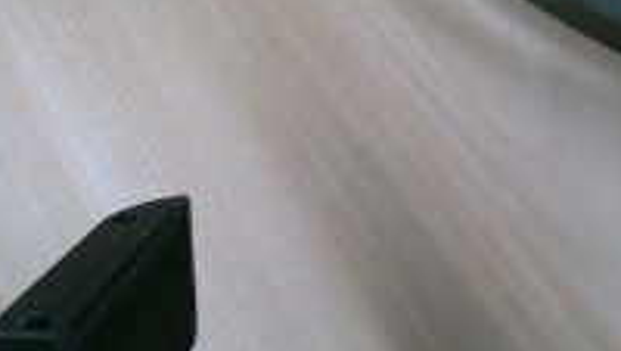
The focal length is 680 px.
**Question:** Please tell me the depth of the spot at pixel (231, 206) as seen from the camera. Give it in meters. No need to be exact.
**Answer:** 0.16 m

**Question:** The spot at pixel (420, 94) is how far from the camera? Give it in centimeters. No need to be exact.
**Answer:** 16 cm

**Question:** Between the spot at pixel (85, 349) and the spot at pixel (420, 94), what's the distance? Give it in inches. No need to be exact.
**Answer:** 4 in

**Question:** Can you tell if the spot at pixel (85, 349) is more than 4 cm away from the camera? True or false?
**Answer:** True

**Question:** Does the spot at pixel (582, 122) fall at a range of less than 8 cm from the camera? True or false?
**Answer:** False

